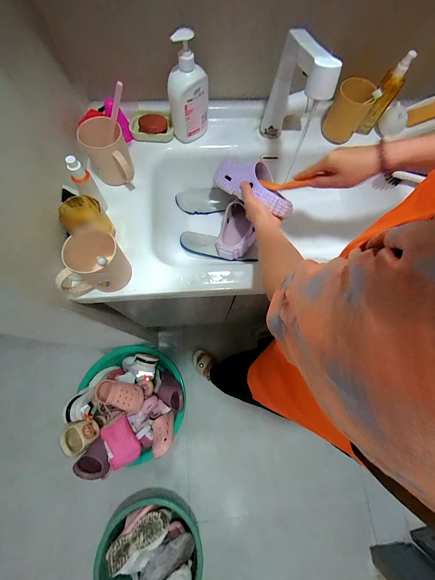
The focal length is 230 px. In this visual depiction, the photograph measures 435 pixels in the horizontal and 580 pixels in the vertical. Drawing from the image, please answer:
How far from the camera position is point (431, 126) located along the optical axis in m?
0.54

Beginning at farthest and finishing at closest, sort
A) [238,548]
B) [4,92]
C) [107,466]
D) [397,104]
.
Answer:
[238,548]
[107,466]
[397,104]
[4,92]

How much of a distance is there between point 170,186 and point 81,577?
6.503ft

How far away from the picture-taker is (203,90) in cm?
47.5

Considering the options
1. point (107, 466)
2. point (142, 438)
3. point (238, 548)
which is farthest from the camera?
point (238, 548)

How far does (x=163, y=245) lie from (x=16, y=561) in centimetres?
177.9

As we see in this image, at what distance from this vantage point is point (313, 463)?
129.0cm

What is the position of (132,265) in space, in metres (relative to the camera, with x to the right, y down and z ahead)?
(-0.171, -0.049, 0.472)

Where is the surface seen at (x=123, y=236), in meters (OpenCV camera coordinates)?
(-0.201, -0.115, 0.501)

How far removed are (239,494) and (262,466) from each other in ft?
0.56

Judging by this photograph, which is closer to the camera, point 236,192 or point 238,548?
point 236,192

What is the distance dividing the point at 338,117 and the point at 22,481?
199.4 cm

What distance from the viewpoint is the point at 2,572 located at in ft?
3.68

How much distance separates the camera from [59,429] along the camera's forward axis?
1.34m

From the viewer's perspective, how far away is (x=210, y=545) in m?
1.08

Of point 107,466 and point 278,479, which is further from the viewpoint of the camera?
point 278,479

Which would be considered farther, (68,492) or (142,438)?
(68,492)

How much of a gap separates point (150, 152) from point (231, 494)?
4.979ft

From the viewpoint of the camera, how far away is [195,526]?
1.08m

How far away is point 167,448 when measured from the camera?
893mm

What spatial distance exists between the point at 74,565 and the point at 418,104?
2376mm

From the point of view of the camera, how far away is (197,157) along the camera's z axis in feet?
1.92

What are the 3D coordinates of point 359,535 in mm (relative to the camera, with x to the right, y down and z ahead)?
(729, 1258, 1197)
